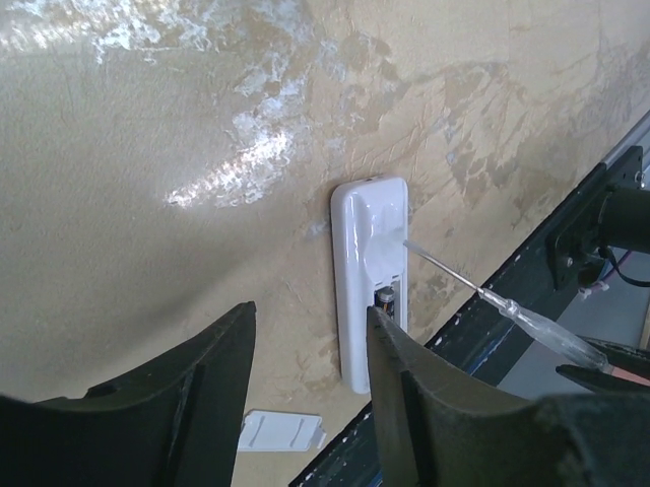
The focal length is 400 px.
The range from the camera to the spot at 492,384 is 0.367 meters.
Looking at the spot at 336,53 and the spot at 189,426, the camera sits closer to the spot at 189,426.
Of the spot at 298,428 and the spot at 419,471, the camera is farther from the spot at 298,428.
